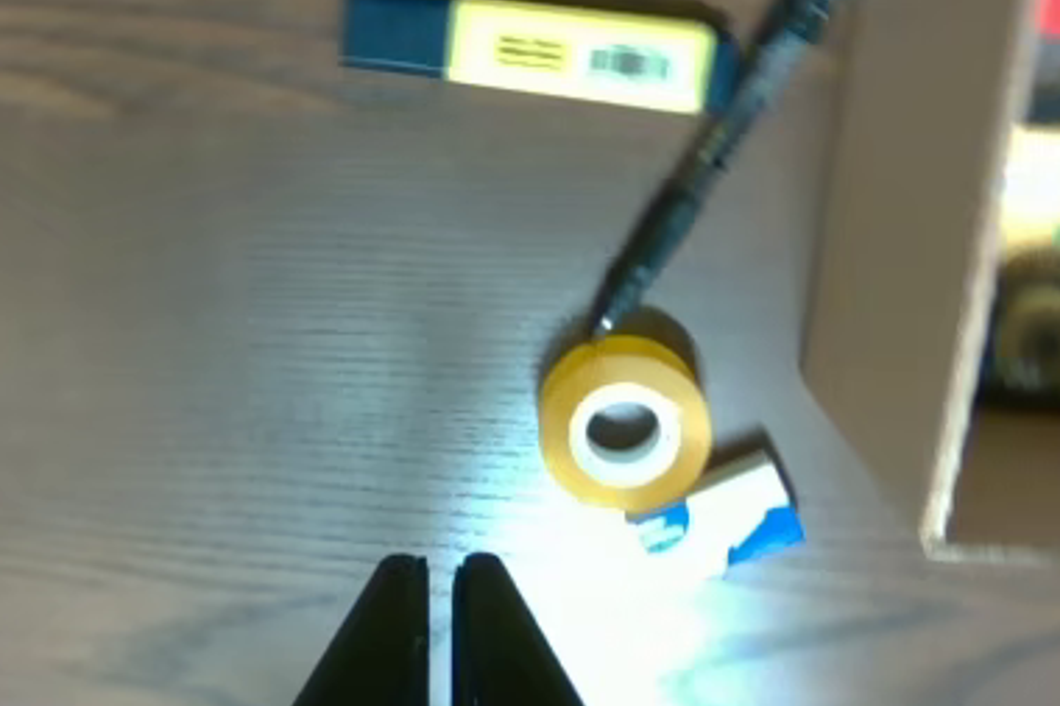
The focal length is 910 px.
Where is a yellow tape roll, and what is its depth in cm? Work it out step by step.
Pixel: (615, 372)
Opposite edges: (624, 336), (624, 509)
Size in pixels = 509 - 336 = 173 px
Physical size ≈ 5.8 cm
Depth = focal length * physical size / size in pixels = 910 * 5.8 / 173 = 30.5 cm
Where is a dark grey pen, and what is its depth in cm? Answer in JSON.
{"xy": [796, 23], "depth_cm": 26.5}
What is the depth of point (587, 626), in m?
0.33
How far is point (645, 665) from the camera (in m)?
0.34
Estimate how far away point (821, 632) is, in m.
0.33
